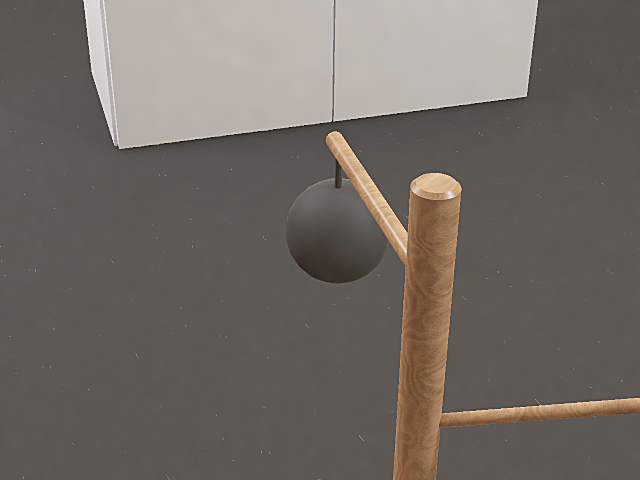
(1) What's the distance to the ball seen at (x=334, y=233) from the camera position, in m? A rough figure will do. Tell me briefly.
Solution: Maybe 0.55 m.
(2) distance from camera to the spot at (x=269, y=169), in m? A rough figure will do. Tell me briefly.
Solution: The spot at (x=269, y=169) sits about 1.21 m away.
(3) closest to cam between the spot at (x=518, y=419) and the spot at (x=166, y=409)? Tell me briefly.
Solution: The closer one is the spot at (x=518, y=419).
(4) Give me the depth of the spot at (x=452, y=257). (Unit: m) A rough figure will do. Tell me briefly.
Solution: About 0.45 m.
(5) Find the real distance, not the image one, between the spot at (x=269, y=169) and the ball seen at (x=334, y=233). (Unit: m) A rough figure will do. Tell me briefly.
Solution: I'd say 0.66 m.
(6) Measure how far the spot at (x=450, y=422) and the spot at (x=166, y=409) are from each other. (Unit: m) A rough figure will do. Tell me briefly.
Solution: Roughly 0.42 m in a straight line.
(7) How distant is the spot at (x=452, y=257) from the spot at (x=485, y=422), in m? A rough figure will do. Tell me briefly.
Solution: It's about 0.09 m.
